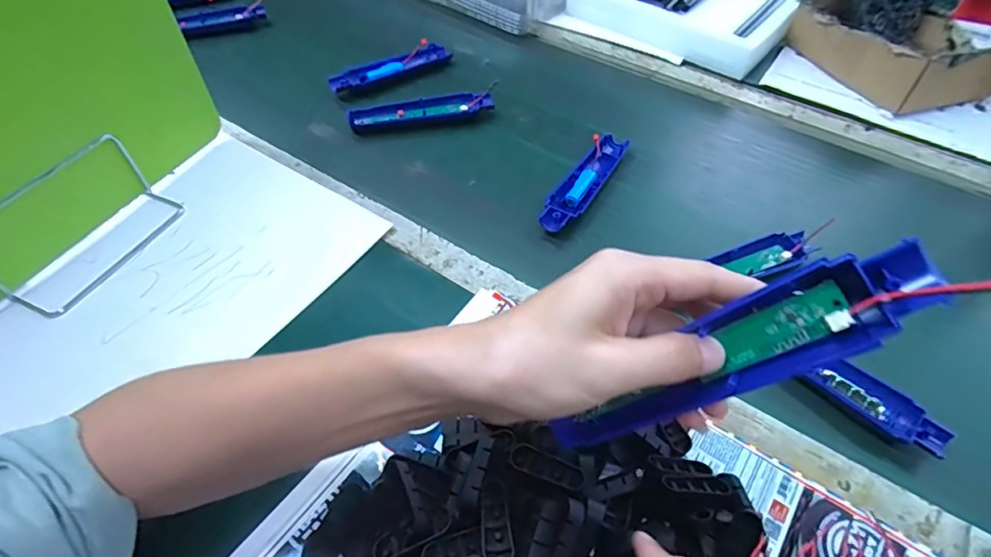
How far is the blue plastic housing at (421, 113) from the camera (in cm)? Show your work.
Endpoints: (348, 122), (494, 102)
True size ≈ 18.1 cm
Size in pixels = √((494 − 348)² + (122 − 102)²) = 147 px
Focal length ≈ 510 px
Depth = focal length × true size / size in pixels = 510 × 18.1 / 147 = 62.8 cm
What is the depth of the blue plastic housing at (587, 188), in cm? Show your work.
Endpoints: (615, 139), (545, 231)
True size ≈ 12.5 cm
Size in pixels = √((615 − 545)² + (231 − 139)²) = 116 px
Depth = focal length × true size / size in pixels = 510 × 12.5 / 116 = 55.0 cm
